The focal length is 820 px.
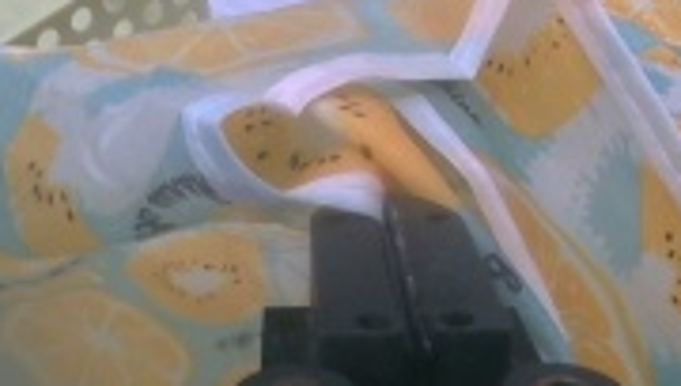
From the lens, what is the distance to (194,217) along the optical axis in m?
0.147

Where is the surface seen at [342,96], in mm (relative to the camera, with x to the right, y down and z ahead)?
(0, -18, 155)

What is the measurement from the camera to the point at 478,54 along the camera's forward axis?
6.66 inches

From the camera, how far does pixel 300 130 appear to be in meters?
0.145

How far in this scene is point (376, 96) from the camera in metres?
0.159

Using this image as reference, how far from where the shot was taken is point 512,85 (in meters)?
0.172

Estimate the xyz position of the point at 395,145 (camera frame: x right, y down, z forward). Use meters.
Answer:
(0.010, -0.008, 0.148)

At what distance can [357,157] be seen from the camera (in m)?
0.144

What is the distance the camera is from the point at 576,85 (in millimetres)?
172

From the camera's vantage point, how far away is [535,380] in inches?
2.87

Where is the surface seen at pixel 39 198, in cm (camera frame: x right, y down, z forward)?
(-5.7, 0.1, 15.3)

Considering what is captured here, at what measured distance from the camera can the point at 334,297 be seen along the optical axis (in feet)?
0.278
